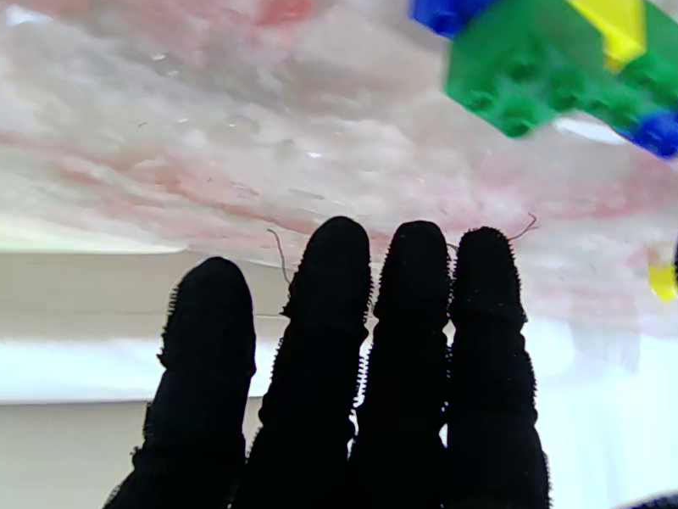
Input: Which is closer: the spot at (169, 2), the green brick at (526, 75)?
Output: The green brick at (526, 75).
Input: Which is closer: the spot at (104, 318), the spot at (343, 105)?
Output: The spot at (343, 105).
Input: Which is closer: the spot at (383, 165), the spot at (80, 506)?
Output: The spot at (383, 165).
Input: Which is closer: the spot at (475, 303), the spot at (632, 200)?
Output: The spot at (475, 303).
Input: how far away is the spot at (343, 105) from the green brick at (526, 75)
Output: 10.7cm.
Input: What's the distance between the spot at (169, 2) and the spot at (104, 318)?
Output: 34.3cm.
